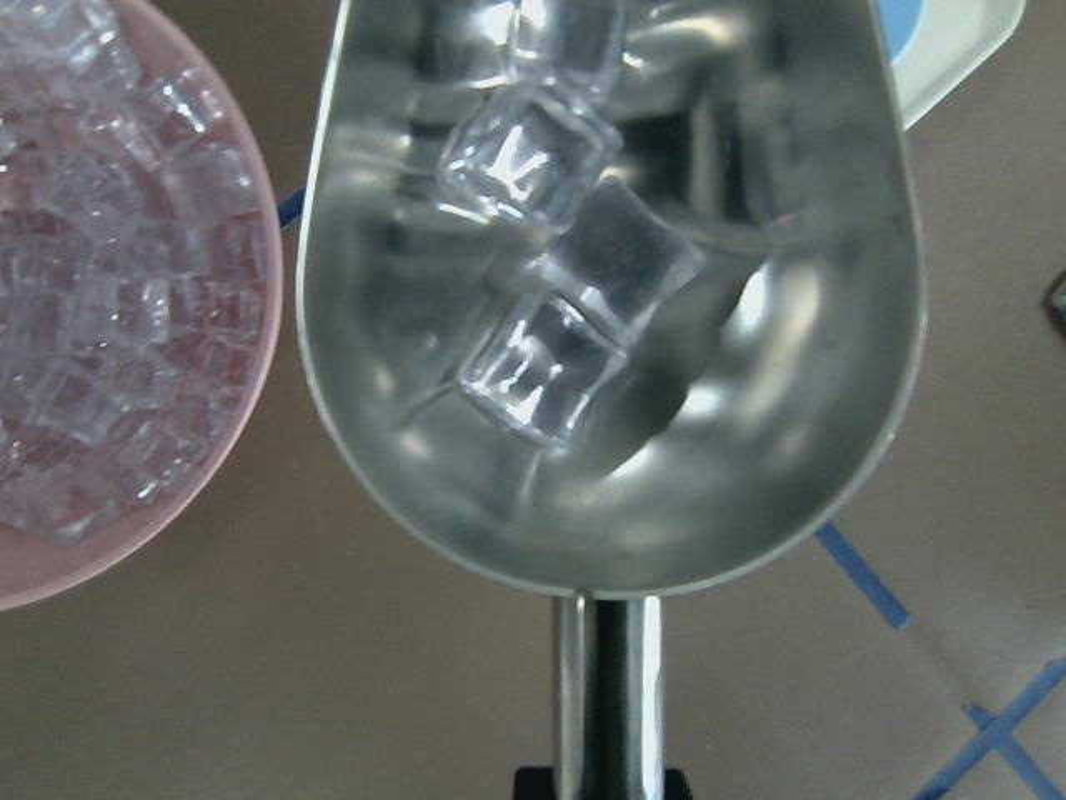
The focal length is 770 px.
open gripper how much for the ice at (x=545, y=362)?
2.1 centimetres
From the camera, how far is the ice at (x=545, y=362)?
13.3 centimetres
